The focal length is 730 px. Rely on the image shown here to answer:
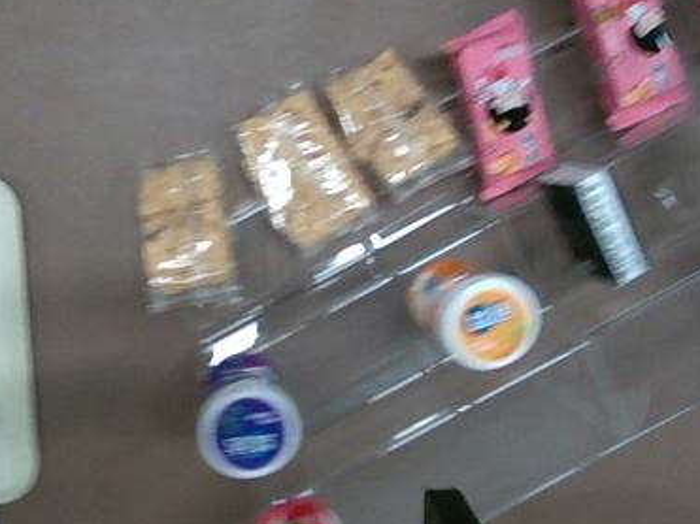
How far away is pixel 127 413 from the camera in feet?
1.89

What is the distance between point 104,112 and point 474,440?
405 mm

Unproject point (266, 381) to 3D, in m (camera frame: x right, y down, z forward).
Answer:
(-0.051, 0.072, 0.438)

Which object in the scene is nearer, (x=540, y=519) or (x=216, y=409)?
(x=216, y=409)

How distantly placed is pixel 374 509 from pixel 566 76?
0.39 m

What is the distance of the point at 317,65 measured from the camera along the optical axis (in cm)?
56.2

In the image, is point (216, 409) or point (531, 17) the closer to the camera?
point (216, 409)

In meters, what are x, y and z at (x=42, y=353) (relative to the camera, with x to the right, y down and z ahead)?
(-0.244, 0.073, 0.555)

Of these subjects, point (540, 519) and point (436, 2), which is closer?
point (436, 2)

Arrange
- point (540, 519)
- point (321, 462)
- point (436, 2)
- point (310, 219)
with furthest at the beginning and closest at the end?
point (540, 519) → point (321, 462) → point (436, 2) → point (310, 219)

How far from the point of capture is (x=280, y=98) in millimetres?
558

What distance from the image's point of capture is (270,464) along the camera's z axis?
42.2 cm

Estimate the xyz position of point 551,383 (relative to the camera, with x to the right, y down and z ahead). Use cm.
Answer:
(16.8, 10.3, 64.0)

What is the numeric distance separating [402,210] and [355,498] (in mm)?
246

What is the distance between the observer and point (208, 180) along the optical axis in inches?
20.80

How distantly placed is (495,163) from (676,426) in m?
0.31

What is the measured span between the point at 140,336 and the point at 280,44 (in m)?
0.26

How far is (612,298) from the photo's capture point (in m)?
0.64

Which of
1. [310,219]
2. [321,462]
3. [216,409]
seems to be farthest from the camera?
[321,462]

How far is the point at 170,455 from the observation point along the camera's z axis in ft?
1.92

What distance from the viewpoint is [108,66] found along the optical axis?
53.2 centimetres

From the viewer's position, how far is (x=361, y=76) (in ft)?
1.79

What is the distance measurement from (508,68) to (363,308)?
21.4cm
